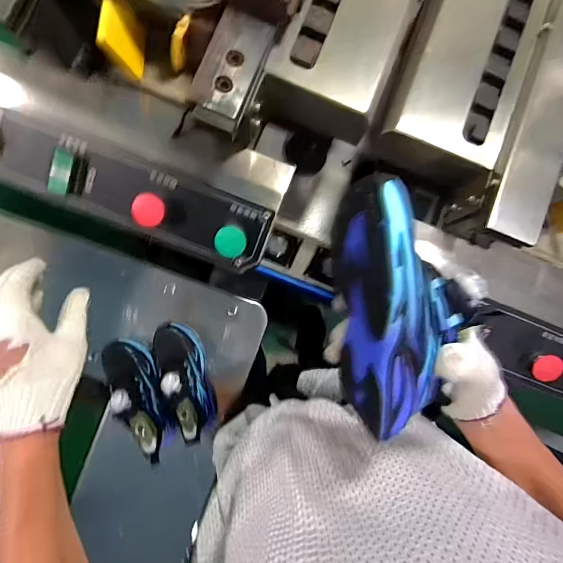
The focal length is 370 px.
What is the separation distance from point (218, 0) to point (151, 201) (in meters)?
0.233

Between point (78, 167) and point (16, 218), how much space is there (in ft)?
1.412

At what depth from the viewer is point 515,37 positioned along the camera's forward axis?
16.39 inches

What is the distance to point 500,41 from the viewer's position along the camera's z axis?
42.3 centimetres

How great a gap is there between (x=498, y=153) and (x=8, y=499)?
0.601 meters

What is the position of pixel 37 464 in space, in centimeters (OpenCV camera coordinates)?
(-22.4, 16.7, 35.6)

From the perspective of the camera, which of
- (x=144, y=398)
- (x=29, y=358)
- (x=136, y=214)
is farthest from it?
(x=144, y=398)

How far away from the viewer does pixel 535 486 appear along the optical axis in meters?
0.363

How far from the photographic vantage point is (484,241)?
1.595 ft

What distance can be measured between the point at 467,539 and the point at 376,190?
0.249 metres

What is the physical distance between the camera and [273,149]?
2.400 feet

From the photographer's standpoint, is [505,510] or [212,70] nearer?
[505,510]

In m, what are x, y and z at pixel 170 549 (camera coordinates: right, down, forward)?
(-0.199, 0.481, 0.693)

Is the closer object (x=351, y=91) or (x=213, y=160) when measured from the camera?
(x=351, y=91)

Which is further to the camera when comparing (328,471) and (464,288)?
(328,471)

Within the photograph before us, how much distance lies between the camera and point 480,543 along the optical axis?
0.827ft

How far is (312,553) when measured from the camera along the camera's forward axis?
278 mm

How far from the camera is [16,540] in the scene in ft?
1.100

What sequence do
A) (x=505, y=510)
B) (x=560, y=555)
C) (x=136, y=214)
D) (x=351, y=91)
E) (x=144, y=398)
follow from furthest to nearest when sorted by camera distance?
(x=144, y=398)
(x=136, y=214)
(x=351, y=91)
(x=505, y=510)
(x=560, y=555)

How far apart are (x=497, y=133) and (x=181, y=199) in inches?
15.36

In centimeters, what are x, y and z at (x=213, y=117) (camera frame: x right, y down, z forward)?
(-6.7, -16.5, 36.5)

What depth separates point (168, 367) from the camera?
26.18 inches

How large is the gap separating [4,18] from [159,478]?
725 millimetres
